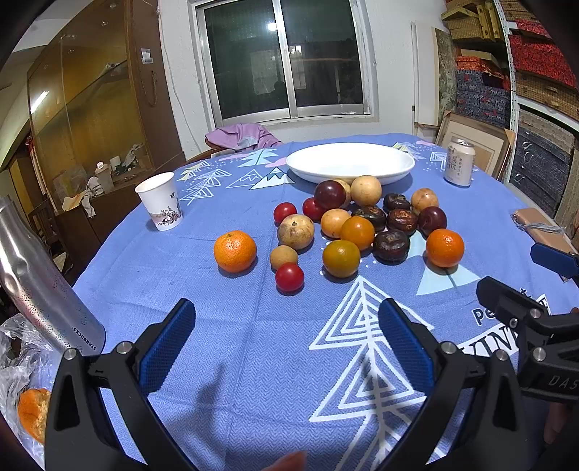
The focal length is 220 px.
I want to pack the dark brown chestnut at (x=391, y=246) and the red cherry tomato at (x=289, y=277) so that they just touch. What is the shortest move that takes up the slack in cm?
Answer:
8
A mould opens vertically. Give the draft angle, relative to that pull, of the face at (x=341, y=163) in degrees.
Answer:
86
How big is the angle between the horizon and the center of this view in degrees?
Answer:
36
